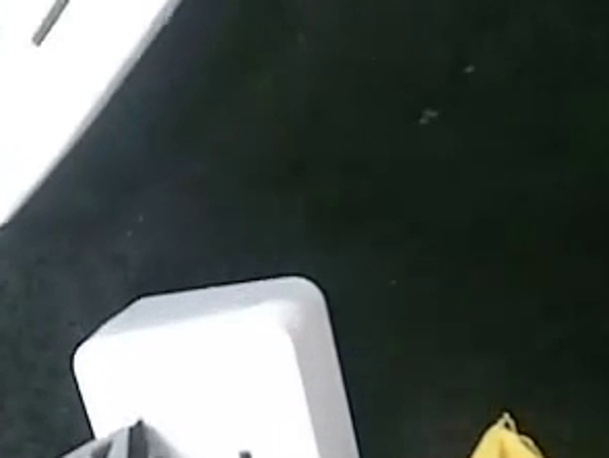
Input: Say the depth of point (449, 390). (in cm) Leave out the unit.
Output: 12.2
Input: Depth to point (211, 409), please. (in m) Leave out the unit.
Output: 0.112
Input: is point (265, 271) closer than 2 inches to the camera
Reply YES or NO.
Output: NO.
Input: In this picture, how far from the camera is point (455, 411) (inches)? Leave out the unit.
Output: 4.8
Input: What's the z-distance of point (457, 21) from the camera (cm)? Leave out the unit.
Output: 10.7
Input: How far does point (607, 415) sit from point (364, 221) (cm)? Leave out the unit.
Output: 4.2
